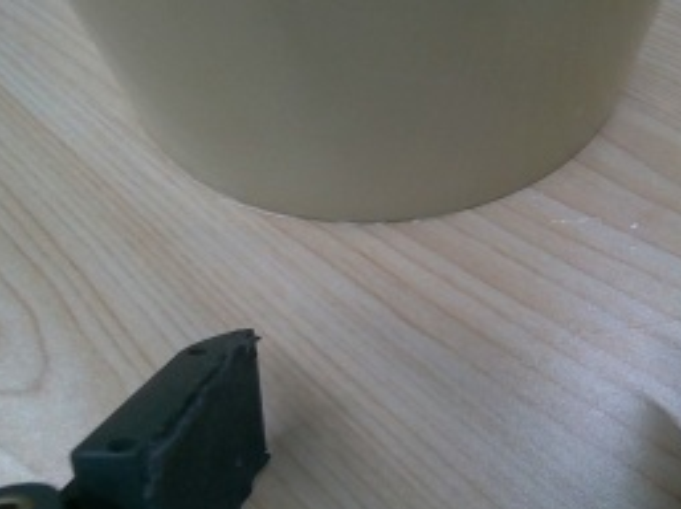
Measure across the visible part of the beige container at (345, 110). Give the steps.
Real span ≈ 10.5 cm
Edge pixels: (139, 110), (610, 110)
Span in pixels = 610 − 139 = 471 px
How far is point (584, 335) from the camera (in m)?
0.113
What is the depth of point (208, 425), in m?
0.067
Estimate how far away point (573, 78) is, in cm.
11.1
